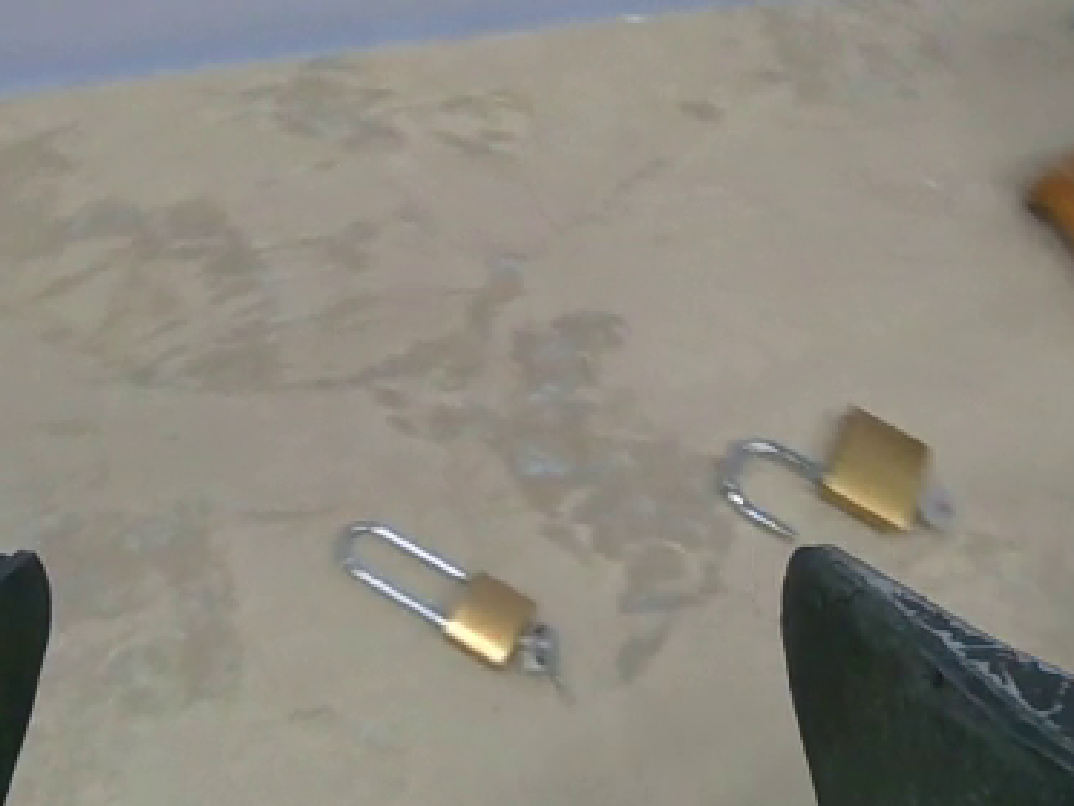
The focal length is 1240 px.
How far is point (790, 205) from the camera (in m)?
0.64
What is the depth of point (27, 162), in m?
0.55
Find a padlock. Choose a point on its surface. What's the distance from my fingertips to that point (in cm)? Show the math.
Where the fingertips would meet: at (408, 578), depth ≈ 14.8 cm
Padlock: at (493, 623), depth ≈ 48.0 cm
Ahead = object depth − fingertip depth = 48.0 − 14.8 = 33.2 cm
Right of the fingertips ≈ 1.6 cm
Down from the fingertips ≈ 7.3 cm
Total distance = √(ahead² + right² + down²) = √(33.2² + 1.6² + 7.3²) = 34.0 cm
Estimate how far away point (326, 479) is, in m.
0.51
